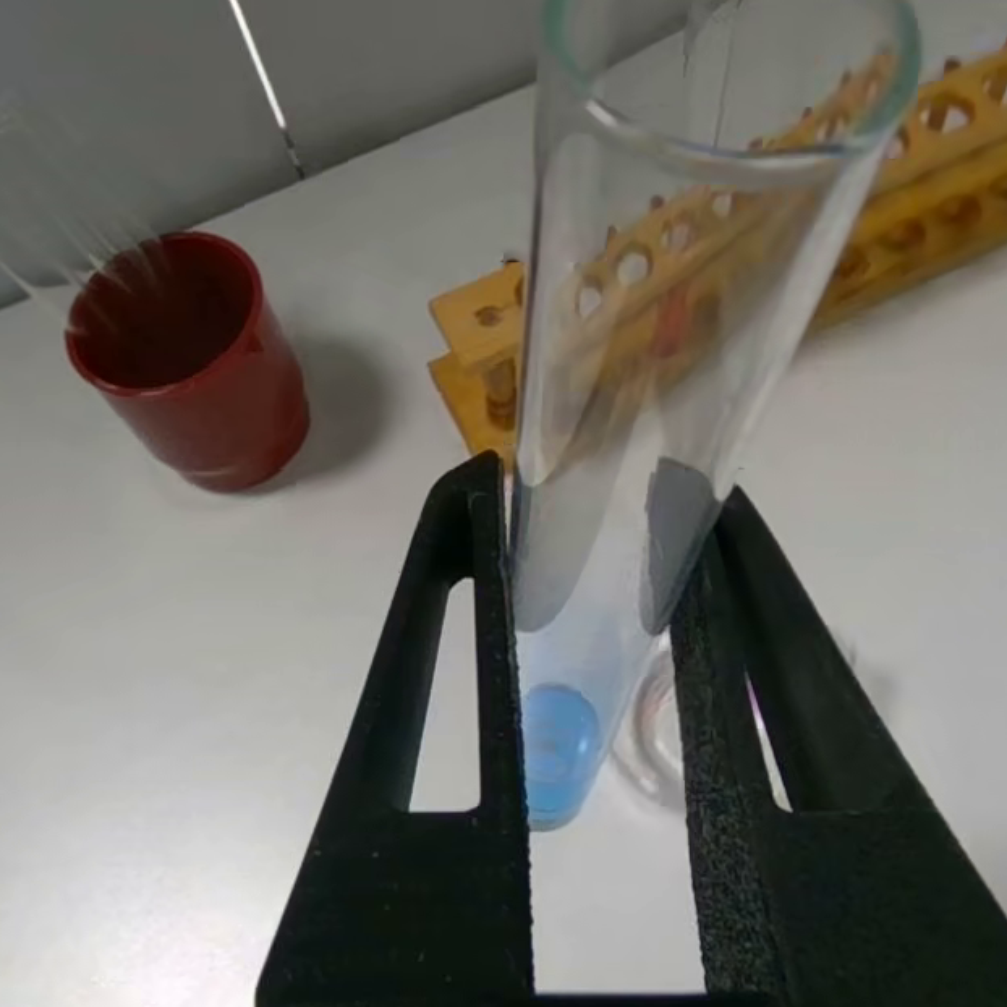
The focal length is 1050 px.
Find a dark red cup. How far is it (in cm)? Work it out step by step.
Position in the image: (175, 342)
Opposite edges: (114, 259), (292, 456)
Apparent span = sqrt((292 - 114)^2 + (456 - 259)^2) = 266 px
True span ≈ 11.1 cm
Depth = focal length * true span / apparent span = 1050 * 11.1 / 266 = 43.8 cm
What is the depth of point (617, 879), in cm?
38.2
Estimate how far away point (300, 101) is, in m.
0.536
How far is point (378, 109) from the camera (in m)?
0.558
